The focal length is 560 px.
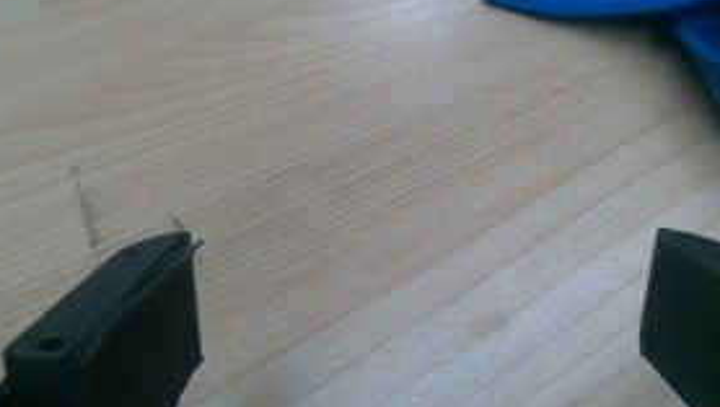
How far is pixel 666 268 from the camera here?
91 millimetres

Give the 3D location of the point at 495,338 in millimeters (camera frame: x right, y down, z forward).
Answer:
(31, 31, 126)

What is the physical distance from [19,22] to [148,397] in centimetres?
17.4

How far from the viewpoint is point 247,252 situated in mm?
141

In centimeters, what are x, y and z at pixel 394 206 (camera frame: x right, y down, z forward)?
(0.9, 0.1, 14.8)

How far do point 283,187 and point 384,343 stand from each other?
0.051 meters

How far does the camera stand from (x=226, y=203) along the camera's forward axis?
150 mm

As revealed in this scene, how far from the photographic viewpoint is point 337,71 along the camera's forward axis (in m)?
0.176

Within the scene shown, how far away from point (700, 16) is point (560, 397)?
0.399ft

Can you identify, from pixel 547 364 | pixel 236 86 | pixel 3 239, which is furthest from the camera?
pixel 236 86

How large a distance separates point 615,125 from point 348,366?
10.1 cm

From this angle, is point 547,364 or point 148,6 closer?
point 547,364

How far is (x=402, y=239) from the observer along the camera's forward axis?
14.2 cm

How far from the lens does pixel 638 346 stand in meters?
0.124

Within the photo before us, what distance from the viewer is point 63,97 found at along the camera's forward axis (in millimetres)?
175

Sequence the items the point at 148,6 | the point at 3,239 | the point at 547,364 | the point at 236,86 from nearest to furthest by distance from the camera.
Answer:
the point at 547,364, the point at 3,239, the point at 236,86, the point at 148,6

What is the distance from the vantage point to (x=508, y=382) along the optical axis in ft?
0.395

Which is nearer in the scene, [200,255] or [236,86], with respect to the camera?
[200,255]

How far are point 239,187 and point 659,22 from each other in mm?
143

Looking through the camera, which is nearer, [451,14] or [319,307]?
[319,307]

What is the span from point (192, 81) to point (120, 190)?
4.3 centimetres

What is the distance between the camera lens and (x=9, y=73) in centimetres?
18.2

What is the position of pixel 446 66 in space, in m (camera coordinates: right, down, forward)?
(0.027, -0.042, 0.175)
